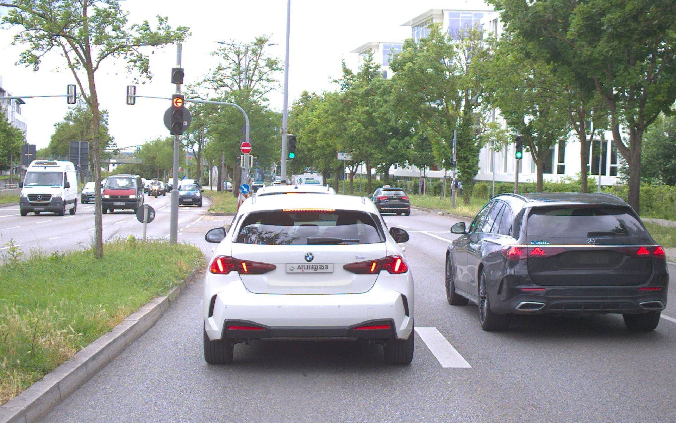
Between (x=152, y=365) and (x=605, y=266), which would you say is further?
(x=605, y=266)

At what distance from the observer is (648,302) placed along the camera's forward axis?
1126cm

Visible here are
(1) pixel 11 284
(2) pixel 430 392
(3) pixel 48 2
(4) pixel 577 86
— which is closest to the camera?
(2) pixel 430 392

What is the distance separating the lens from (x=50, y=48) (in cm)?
1842

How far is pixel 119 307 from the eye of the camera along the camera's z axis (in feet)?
43.4

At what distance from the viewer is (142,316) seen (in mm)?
12947

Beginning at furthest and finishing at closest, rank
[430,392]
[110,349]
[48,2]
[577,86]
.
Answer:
1. [577,86]
2. [48,2]
3. [110,349]
4. [430,392]

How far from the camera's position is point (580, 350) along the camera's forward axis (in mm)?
11592

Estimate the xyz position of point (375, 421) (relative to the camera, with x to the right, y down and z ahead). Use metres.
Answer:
(0.26, 1.40, 7.97)

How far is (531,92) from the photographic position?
41.3 meters

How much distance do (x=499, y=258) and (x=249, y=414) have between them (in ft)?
17.1

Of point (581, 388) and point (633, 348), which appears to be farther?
point (633, 348)

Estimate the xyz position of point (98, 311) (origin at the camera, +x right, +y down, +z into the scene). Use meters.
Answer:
(-2.48, 1.08, 12.60)

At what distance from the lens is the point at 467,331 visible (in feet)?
42.9

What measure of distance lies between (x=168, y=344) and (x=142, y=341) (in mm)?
251

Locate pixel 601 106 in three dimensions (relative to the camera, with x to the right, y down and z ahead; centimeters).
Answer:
(913, -343, 4148)

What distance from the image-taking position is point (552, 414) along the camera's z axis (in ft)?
27.5

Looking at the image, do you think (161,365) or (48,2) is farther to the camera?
(48,2)

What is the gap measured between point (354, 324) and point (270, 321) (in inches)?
26.8

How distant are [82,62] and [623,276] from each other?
35.5 feet

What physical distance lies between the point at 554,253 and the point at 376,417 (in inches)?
147

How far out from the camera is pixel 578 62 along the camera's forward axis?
121 feet

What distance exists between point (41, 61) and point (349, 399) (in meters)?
12.7
